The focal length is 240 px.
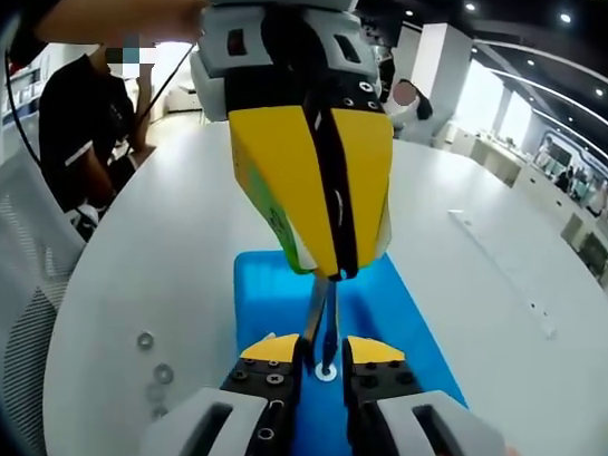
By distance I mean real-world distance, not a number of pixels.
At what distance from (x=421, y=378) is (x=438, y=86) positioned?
4316mm

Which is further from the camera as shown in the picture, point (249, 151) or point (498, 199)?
point (498, 199)

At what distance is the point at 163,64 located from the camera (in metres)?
2.647

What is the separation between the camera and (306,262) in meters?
0.057

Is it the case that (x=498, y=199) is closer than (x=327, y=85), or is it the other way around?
(x=327, y=85)

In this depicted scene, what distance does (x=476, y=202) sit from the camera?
1.478ft

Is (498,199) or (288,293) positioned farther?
(498,199)

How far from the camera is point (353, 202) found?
0.060 m

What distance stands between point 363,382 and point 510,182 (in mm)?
3433

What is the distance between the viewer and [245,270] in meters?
0.163

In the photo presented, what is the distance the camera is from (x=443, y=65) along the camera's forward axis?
268.1 cm

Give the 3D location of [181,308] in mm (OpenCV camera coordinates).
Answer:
(-107, 68, 176)

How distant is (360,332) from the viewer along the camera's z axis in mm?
180

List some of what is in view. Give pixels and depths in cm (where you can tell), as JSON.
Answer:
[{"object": "blue container", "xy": [259, 293], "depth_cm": 18.6}, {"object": "tweezers", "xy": [329, 335]}]

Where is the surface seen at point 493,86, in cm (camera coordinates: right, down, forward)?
(385.8, -302.0, 303.5)

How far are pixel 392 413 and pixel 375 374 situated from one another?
0.027m

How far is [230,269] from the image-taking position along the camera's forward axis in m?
0.219

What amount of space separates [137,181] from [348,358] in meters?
0.409
